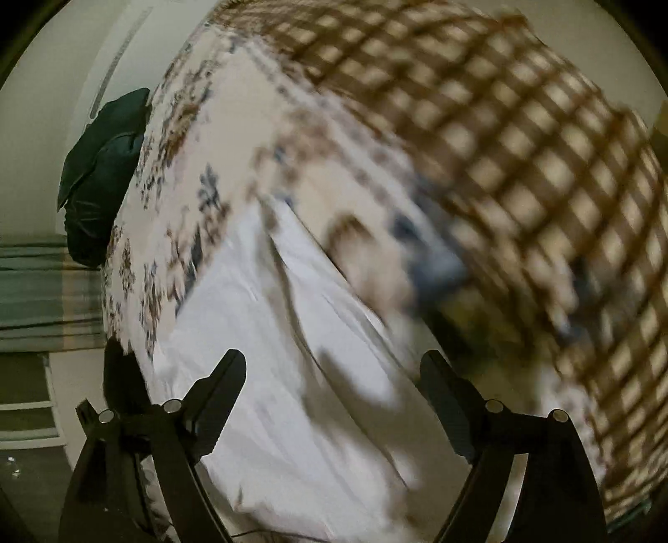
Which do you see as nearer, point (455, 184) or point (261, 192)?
point (455, 184)

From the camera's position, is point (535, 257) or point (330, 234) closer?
point (535, 257)

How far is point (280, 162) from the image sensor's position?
0.697 ft

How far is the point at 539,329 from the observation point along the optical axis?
0.104 meters

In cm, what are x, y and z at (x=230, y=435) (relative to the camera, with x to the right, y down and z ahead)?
(-13.4, 19.5, 26.2)

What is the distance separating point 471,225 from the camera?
125 millimetres

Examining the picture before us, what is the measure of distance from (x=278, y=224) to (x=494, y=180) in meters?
0.166

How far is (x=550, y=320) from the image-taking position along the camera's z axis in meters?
0.100

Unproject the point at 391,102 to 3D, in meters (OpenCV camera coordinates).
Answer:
(0.039, -0.127, 0.146)

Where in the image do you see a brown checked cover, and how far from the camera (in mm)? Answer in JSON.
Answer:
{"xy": [522, 167], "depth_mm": 102}

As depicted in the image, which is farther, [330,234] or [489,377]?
[330,234]

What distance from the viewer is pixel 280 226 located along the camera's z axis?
20.7 centimetres

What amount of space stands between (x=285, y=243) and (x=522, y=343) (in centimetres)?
18.2

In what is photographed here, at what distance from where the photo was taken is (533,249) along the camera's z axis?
10.4 centimetres

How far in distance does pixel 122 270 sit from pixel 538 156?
3.392 ft

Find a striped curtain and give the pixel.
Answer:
(42, 288)

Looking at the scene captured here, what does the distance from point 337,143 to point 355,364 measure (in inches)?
6.38

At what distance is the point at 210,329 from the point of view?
26.7cm

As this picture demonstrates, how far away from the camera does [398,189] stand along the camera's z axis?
0.150 m
